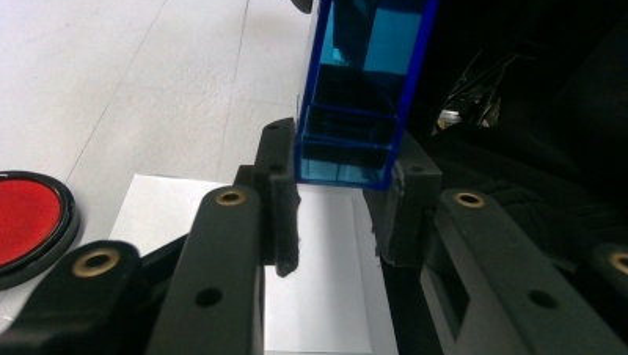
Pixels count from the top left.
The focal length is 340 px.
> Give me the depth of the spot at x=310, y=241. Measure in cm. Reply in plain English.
Looking through the camera, the spot at x=310, y=241 is about 21.8 centimetres away.
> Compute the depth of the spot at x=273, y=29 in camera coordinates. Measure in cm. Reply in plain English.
The spot at x=273, y=29 lies at roughly 39.8 centimetres from the camera.
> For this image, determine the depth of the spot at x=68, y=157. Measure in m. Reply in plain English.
From where the picture was taken, the spot at x=68, y=157 is about 0.221 metres away.
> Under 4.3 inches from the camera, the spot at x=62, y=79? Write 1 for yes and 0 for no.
0
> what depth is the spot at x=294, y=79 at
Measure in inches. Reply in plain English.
Along the camera's viewing axis, the spot at x=294, y=79 is 13.3 inches out.
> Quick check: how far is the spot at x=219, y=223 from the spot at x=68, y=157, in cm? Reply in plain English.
A string stretched from the spot at x=219, y=223 to the spot at x=68, y=157 would measure 21.0 centimetres.
